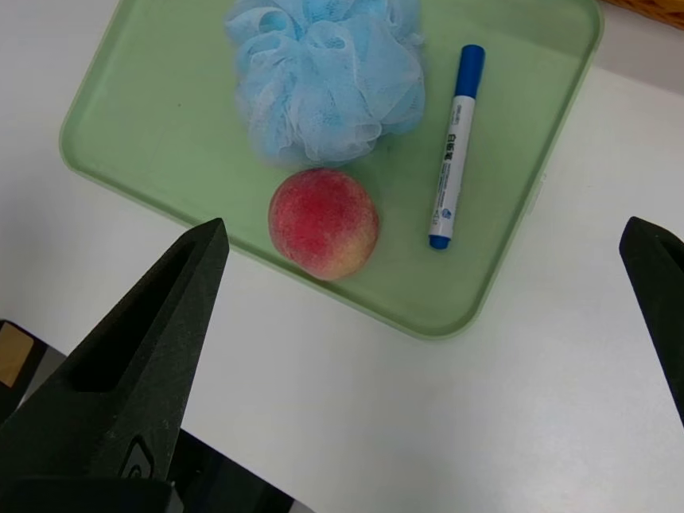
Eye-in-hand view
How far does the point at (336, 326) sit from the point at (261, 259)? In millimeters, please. 76 mm
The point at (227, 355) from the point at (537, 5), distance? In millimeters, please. 346 mm
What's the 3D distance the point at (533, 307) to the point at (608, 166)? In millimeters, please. 109 mm
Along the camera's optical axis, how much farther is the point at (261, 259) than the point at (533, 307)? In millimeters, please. 54 mm
